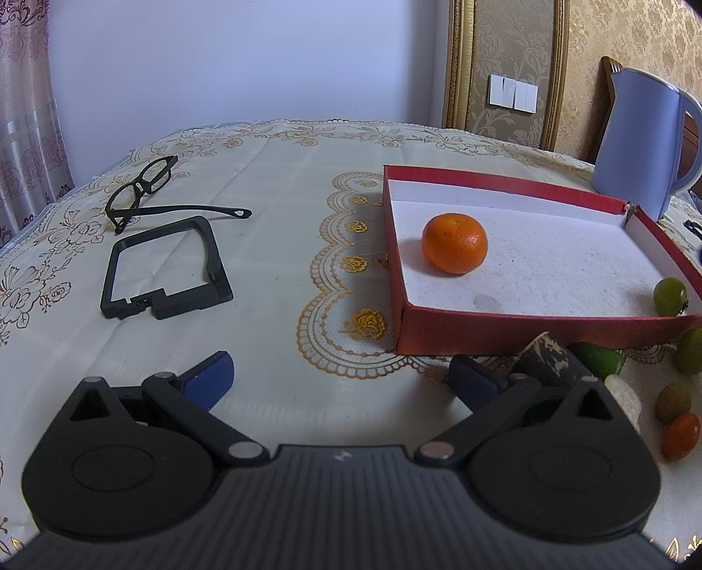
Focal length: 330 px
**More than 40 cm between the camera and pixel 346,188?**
No.

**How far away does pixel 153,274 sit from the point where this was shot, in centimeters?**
I'd estimate 20.5 cm.

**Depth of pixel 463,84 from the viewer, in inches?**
27.6 in.

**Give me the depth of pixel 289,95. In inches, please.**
Roughly 31.1 in from the viewpoint.

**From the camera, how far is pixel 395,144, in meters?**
Pixel 395,144 sits about 0.447 m away.

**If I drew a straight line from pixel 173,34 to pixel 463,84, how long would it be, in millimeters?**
That's roughly 805 mm.

